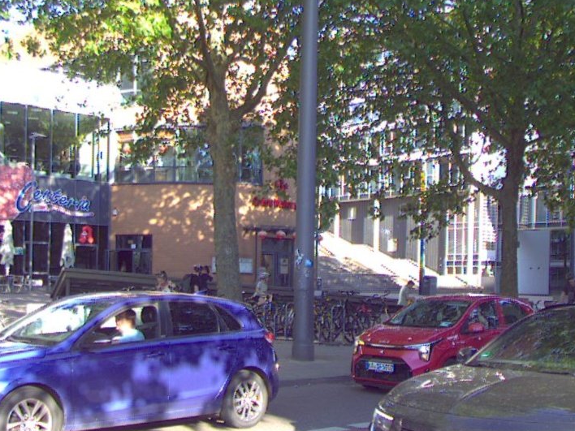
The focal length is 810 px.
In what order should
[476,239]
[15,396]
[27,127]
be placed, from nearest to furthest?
[15,396], [27,127], [476,239]

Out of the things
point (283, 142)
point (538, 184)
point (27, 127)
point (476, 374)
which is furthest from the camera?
point (27, 127)

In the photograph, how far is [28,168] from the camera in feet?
141

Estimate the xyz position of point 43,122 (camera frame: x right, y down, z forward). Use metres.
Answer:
(-15.09, -5.50, 49.37)

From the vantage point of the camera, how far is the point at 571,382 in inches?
199

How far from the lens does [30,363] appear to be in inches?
275

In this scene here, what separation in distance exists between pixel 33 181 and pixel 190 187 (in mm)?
8505

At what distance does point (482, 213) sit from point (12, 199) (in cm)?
4415

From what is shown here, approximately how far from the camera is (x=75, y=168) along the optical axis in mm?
44848

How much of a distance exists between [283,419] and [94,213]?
3803 centimetres

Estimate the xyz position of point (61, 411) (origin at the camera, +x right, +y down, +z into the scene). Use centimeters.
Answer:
(-214, 177, 735)

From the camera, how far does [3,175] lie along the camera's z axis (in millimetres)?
41998

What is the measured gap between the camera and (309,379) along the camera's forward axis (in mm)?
12919

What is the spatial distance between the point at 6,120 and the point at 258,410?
4361 centimetres

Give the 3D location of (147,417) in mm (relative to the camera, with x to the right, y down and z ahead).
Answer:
(-1412, 1947, 7864)

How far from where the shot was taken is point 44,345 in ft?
23.5

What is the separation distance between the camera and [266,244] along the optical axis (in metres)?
49.8

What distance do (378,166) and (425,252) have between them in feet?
102

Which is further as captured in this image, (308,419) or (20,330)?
(308,419)

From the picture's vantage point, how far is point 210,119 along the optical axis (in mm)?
18939

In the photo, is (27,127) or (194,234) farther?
(27,127)

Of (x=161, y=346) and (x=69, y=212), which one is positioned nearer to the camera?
(x=161, y=346)

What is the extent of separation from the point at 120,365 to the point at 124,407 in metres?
0.41
